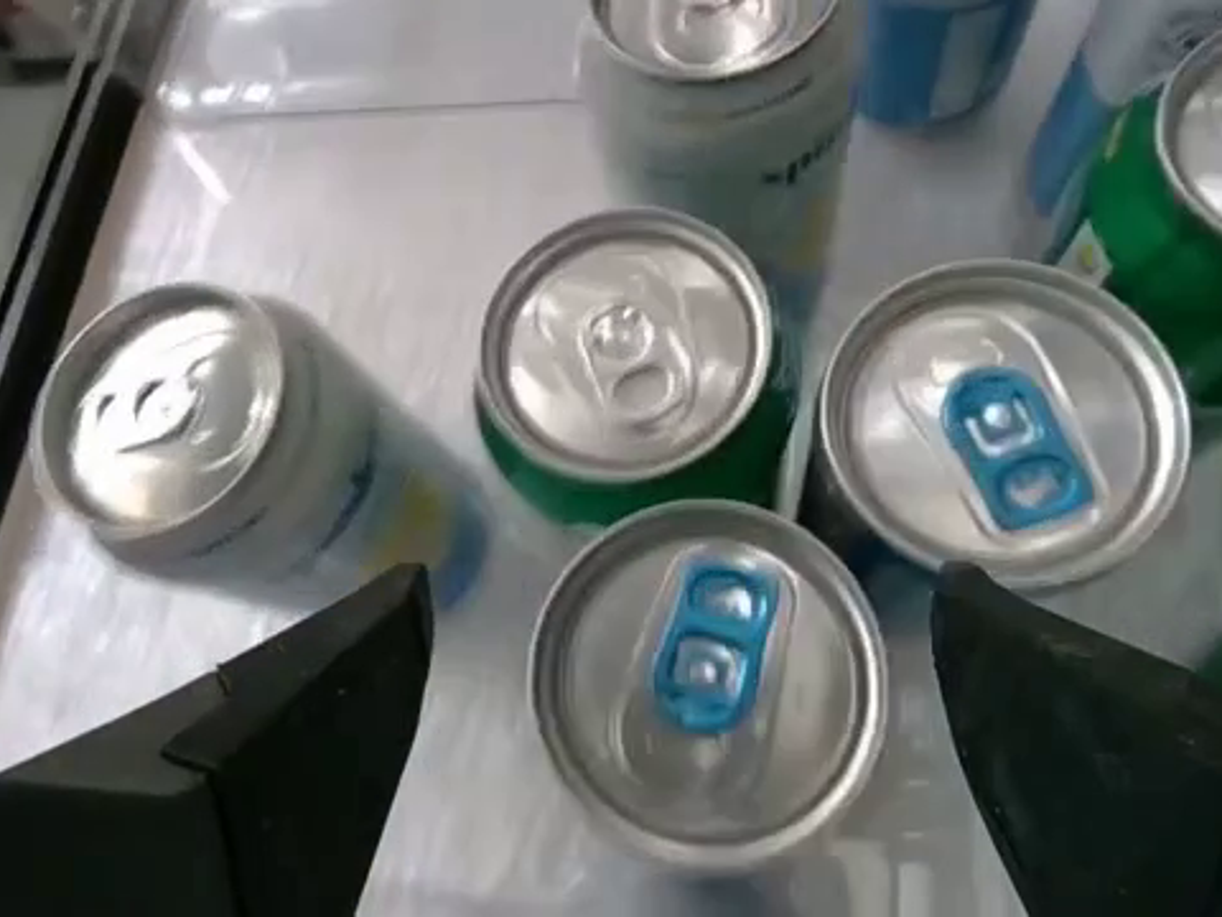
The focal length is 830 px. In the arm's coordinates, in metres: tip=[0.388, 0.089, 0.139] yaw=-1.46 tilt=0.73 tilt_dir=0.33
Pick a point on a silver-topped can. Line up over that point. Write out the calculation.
Silver-topped can: pixel (709, 661)
Spot straight below the gripper: (696, 628)
Gap right in the picture ≈ 0.001 m
Gap up in the picture ≈ -0.005 m
Picture right, in the arm's axes = (cos(yaw), sin(yaw)) = (cos(-1.46), sin(-1.46)) = (0.111, -0.994)
Picture up, in the arm's axes = (-sin(yaw), cos(yaw)) = (0.994, 0.111)
Move = gap right · picture right + gap up · picture up = 0.001 · (0.111, -0.994) + (-0.005) · (0.994, 0.111) = (-0.005, -0.002) m
Target = tip + move = (0.388, 0.089) + (-0.005, -0.002) = (0.383, 0.087) m
Length of the move = √((-0.005)² + (-0.002)²) = 0.005 m
Lined up already (within 0.02 m)? 0.005 < 0.02, so yes
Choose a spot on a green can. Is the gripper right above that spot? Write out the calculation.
Green can: pixel (635, 390)
Spot straight below the gripper: (696, 628)
Gap right in the picture ≈ -0.010 m
Gap up in the picture ≈ 0.044 m
Picture right, in the arm's axes = (cos(yaw), sin(yaw)) = (cos(-1.46), sin(-1.46)) = (0.111, -0.994)
Picture up, in the arm's axes = (-sin(yaw), cos(yaw)) = (0.994, 0.111)
Move = gap right · picture right + gap up · picture up = -0.010 · (0.111, -0.994) + 0.044 · (0.994, 0.111) = (0.043, 0.015) m
Target = tip + move = (0.388, 0.089) + (0.043, 0.015) = (0.431, 0.104) m
Length of the move = √(0.043² + 0.015²) = 0.046 m
Lined up (within 0.02 m)? 0.046 ≥ 0.02, so no
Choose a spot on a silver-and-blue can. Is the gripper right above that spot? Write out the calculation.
Silver-and-blue can: pixel (945, 42)
Spot straight below the gripper: (696, 628)
Gap right in the picture ≈ 0.076 m
Gap up in the picture ≈ 0.188 m
Picture right, in the arm's axes = (cos(yaw), sin(yaw)) = (cos(-1.46), sin(-1.46)) = (0.111, -0.994)
Picture up, in the arm's axes = (-sin(yaw), cos(yaw)) = (0.994, 0.111)
Move = gap right · picture right + gap up · picture up = 0.076 · (0.111, -0.994) + 0.188 · (0.994, 0.111) = (0.195, -0.055) m
Target = tip + move = (0.388, 0.089) + (0.195, -0.055) = (0.583, 0.034) m
Length of the move = √(0.195² + (-0.055)²) = 0.203 m
Lined up (within 0.02 m)? 0.203 ≥ 0.02, so no
